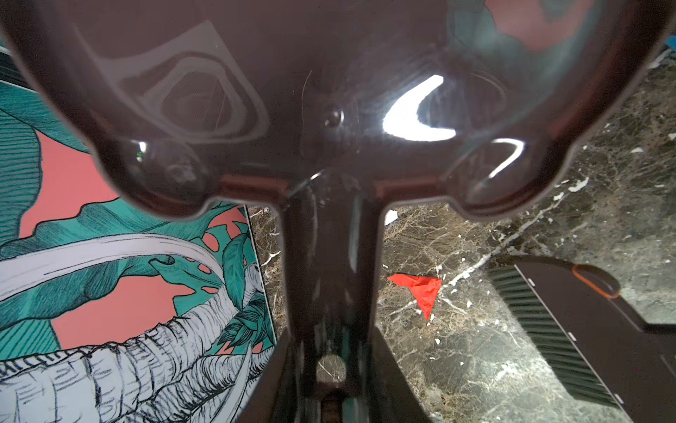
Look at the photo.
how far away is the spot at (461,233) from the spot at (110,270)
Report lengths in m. Best guess: 0.56 m.
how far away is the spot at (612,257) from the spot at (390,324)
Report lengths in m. Best guess: 0.28 m.
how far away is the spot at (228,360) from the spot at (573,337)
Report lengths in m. Best guess: 0.53 m.
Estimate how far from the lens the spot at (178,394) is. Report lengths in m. I'd say 0.39 m.
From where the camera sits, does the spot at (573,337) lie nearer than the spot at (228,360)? Yes
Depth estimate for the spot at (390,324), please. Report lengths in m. The spot at (390,324) sits about 0.39 m away.
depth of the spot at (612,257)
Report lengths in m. 0.26 m or so.
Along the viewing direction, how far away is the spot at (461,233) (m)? Depth: 0.35 m.
